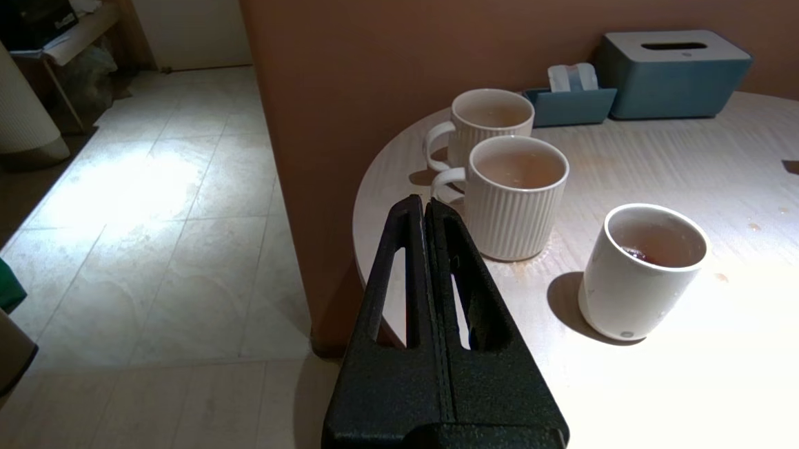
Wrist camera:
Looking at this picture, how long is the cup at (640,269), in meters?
about 0.119 metres
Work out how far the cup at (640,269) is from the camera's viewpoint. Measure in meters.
about 0.326 metres
